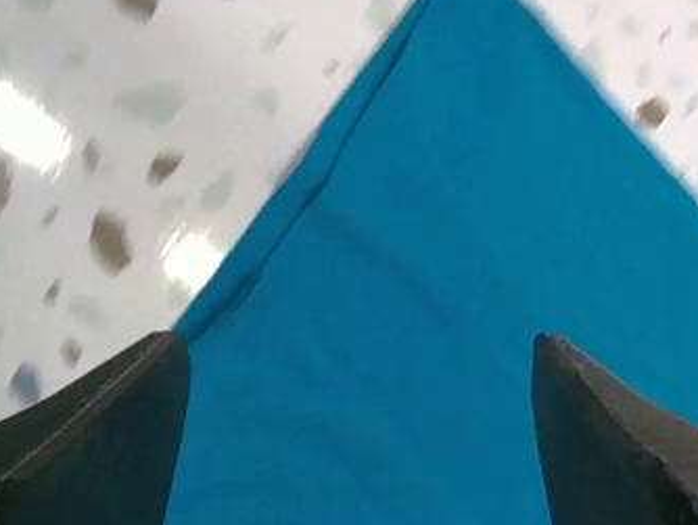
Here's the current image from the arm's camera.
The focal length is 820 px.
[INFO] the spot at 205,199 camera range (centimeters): 30.8
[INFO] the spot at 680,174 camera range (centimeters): 39.4
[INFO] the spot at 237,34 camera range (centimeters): 31.2
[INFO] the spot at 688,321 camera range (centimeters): 39.2
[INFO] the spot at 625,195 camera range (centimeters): 37.9
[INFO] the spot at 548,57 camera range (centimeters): 36.4
